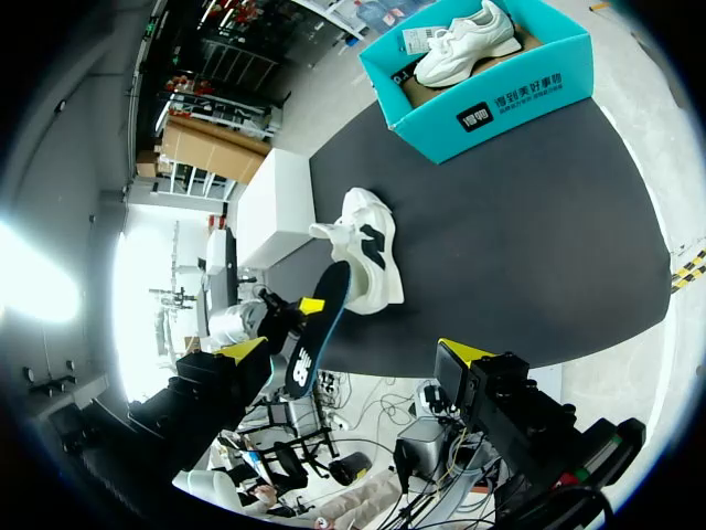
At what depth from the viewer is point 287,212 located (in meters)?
0.64

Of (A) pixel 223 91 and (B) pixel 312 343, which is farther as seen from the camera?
(A) pixel 223 91

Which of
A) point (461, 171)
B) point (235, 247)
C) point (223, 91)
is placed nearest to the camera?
point (461, 171)

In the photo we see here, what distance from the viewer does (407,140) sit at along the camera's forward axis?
345mm

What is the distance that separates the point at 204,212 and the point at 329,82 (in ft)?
11.87

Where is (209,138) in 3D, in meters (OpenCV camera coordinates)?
(-2.044, -1.716, 2.489)

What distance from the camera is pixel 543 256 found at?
278 mm

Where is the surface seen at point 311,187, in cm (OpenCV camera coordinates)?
(-14.1, -24.3, 73.8)

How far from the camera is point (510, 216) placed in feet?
1.05

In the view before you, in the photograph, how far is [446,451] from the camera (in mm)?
789

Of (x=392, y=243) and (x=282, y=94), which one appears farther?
(x=282, y=94)

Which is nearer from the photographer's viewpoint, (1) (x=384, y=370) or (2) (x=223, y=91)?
(1) (x=384, y=370)

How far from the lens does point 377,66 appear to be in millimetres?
418

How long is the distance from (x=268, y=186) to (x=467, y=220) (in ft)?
1.87

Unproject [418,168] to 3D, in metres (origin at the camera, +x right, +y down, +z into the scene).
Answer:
(0.136, -0.196, 0.456)

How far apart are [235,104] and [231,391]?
150.66 inches

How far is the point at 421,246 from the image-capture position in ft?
1.47

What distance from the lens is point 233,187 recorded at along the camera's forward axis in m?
4.26

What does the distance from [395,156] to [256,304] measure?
1.504 ft

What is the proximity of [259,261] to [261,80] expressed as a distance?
4376mm

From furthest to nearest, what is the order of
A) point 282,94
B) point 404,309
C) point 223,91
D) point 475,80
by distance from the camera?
point 282,94, point 223,91, point 404,309, point 475,80

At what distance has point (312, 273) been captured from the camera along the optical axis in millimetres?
710

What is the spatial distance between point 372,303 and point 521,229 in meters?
0.29
